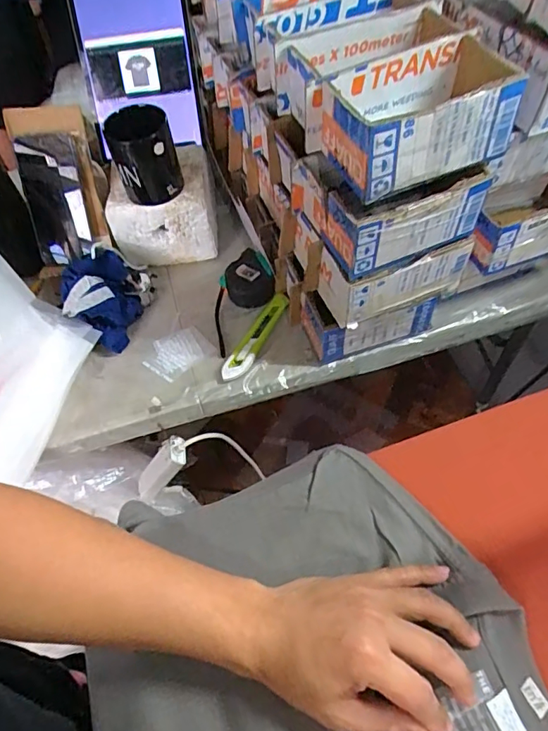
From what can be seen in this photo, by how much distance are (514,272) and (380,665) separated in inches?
23.95

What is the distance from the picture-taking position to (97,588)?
31.8 cm

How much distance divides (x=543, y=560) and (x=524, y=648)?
0.243 feet

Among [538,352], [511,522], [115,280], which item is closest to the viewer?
[511,522]

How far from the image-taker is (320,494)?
42.8 centimetres

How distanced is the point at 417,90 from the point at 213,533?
0.468 meters

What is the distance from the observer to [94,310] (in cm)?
67.9

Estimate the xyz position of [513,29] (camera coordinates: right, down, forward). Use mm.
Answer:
(231, -325, 483)

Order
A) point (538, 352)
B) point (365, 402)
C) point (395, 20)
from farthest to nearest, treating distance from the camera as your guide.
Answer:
point (365, 402)
point (538, 352)
point (395, 20)

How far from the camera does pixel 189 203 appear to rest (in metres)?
0.710

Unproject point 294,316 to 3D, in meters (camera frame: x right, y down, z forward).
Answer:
(0.028, -0.069, 0.706)

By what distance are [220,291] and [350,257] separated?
0.282 m

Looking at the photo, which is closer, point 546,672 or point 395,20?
point 546,672

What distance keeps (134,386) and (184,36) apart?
0.532 m

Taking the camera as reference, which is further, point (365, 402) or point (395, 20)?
point (365, 402)

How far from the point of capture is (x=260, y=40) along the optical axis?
544mm

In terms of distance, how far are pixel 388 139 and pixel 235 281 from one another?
360mm

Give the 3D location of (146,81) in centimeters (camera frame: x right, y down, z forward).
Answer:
(-20.4, -45.4, 79.7)

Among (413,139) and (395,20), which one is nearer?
(413,139)

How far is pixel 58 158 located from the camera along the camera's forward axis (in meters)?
0.769

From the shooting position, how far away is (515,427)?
446mm

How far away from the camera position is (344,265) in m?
0.531

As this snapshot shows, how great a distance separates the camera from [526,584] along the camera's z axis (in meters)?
0.397
